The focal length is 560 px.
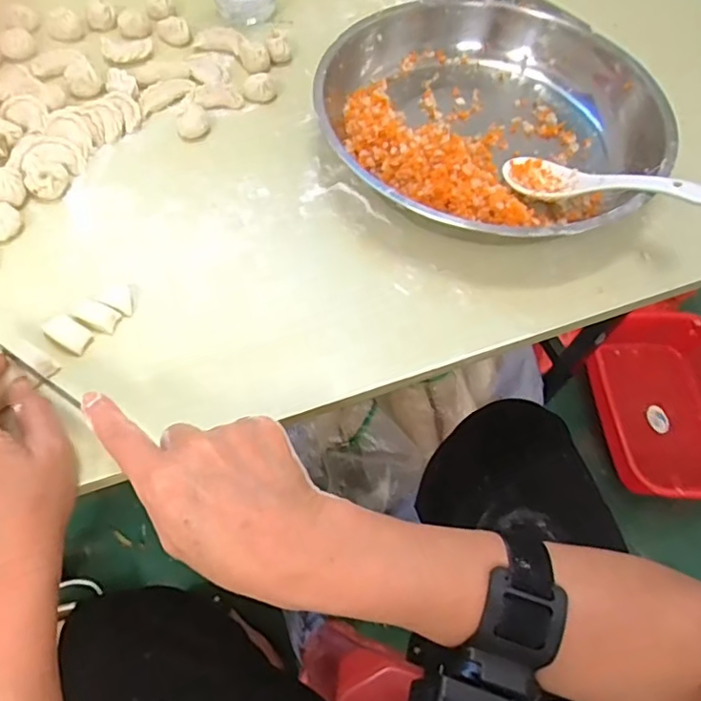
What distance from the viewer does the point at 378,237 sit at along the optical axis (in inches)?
16.37

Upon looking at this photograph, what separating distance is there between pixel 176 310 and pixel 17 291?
0.104 m

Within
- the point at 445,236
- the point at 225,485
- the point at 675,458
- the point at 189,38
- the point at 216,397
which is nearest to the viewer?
the point at 225,485

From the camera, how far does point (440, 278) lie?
401mm

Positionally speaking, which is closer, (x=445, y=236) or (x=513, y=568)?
(x=513, y=568)

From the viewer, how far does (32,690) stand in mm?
248

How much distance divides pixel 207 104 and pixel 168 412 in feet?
0.887

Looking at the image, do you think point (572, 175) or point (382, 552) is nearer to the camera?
point (382, 552)

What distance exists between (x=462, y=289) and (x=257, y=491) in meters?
0.215

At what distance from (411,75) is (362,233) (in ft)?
0.623

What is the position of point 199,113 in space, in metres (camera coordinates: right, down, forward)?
(-0.120, -0.188, 0.444)

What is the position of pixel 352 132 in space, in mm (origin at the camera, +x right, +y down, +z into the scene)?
(1, -174, 447)

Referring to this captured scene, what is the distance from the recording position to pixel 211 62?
1.586ft

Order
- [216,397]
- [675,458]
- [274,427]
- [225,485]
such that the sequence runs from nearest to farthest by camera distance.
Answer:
[225,485]
[274,427]
[216,397]
[675,458]

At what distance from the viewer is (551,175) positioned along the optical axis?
17.38 inches

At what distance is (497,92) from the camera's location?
502 mm

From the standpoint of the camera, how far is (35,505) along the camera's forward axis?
27.7cm

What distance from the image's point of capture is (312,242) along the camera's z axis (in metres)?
0.406

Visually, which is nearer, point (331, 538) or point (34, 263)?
point (331, 538)

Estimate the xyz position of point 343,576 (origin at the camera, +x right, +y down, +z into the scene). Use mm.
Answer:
(-3, 101, 251)

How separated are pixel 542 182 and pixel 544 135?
0.219 feet

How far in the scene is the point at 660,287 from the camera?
416 millimetres

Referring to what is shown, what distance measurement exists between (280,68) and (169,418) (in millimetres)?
341
